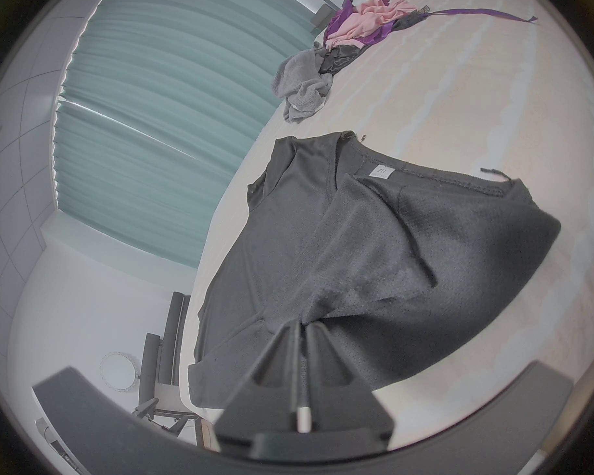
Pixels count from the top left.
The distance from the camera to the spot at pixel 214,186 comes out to 1.67 m.
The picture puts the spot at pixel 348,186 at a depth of 0.12 m.
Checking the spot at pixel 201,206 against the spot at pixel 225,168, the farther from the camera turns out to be the spot at pixel 201,206.
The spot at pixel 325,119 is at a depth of 0.26 m.
